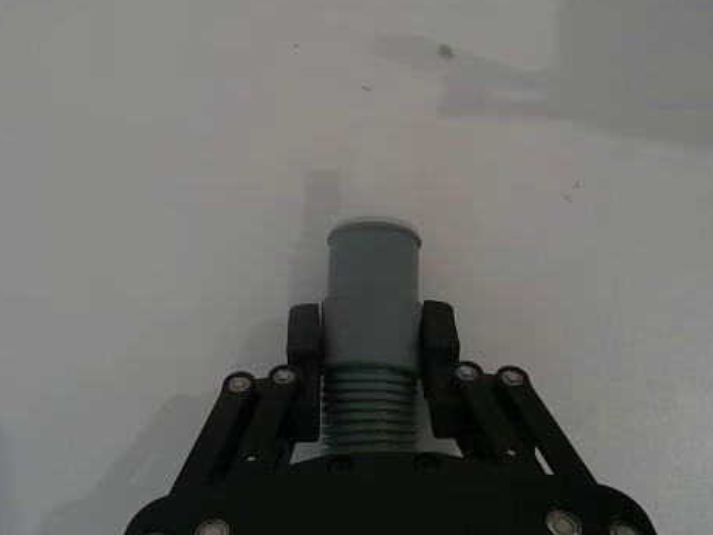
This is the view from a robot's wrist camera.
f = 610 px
distant one of the surface at x=418, y=492, the surface at x=173, y=291:
surface at x=173, y=291
larger camera distance the surface at x=286, y=11 or the surface at x=195, y=251:
surface at x=286, y=11
the surface at x=630, y=470 distance to camera (inches):
7
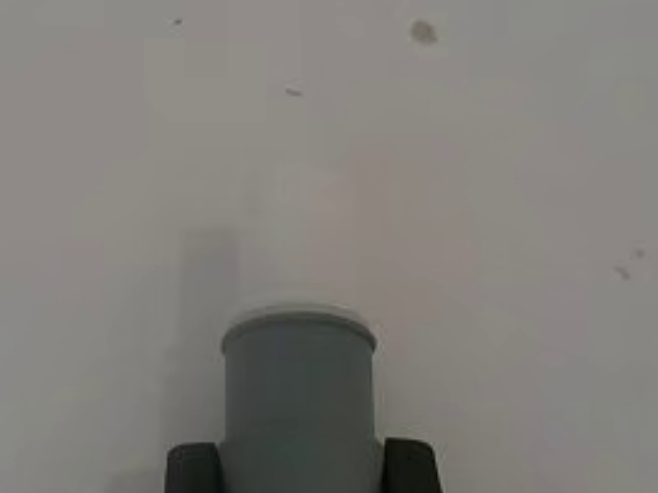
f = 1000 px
distant one of the surface at x=186, y=383, the surface at x=158, y=1:
surface at x=158, y=1
larger camera distance the surface at x=287, y=74 or the surface at x=332, y=476:
surface at x=287, y=74
the surface at x=628, y=89 distance to camera (inches):
9
